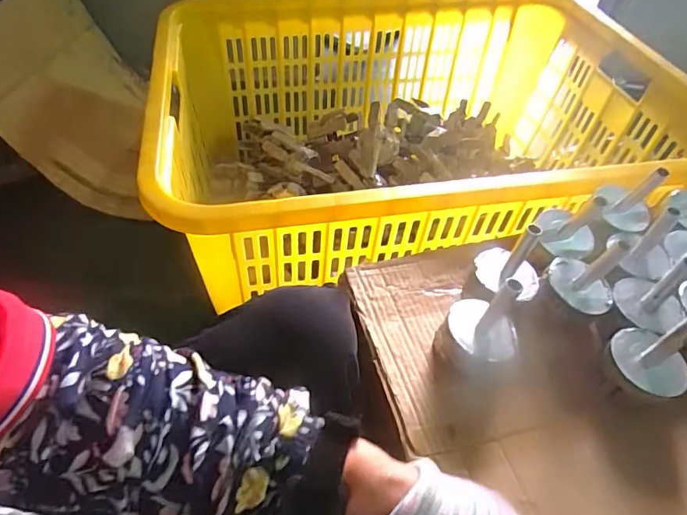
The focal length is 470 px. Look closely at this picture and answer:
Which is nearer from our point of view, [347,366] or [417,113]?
[347,366]

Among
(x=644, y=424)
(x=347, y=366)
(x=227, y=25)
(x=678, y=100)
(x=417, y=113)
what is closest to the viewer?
(x=347, y=366)

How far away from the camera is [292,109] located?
102.6 cm

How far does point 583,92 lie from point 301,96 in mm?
569

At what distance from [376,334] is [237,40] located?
26.39 inches

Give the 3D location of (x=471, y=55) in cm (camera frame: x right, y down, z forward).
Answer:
(28.5, -45.5, 103.5)

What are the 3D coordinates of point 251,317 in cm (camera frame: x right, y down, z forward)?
(-8.0, 4.9, 40.7)

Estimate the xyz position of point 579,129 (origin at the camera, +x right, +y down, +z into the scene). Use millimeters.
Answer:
(468, -259, 947)

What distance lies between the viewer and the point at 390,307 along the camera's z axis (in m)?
0.47

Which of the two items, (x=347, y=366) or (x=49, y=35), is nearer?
(x=347, y=366)

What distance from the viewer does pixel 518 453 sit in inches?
16.01

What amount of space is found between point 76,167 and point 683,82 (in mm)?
1116

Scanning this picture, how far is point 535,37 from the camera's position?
983 millimetres

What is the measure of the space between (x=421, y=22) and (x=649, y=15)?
0.88 meters

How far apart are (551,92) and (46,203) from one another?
3.617ft

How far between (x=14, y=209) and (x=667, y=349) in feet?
3.65

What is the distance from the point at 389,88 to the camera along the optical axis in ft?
3.50

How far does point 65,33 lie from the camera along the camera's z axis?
934 millimetres

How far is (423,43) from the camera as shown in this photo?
985 millimetres

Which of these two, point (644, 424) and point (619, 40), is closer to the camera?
point (644, 424)

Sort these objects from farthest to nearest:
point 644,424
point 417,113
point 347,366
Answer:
point 417,113 → point 644,424 → point 347,366

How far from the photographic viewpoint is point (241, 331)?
0.40 m

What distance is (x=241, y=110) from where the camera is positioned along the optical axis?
1.00 meters
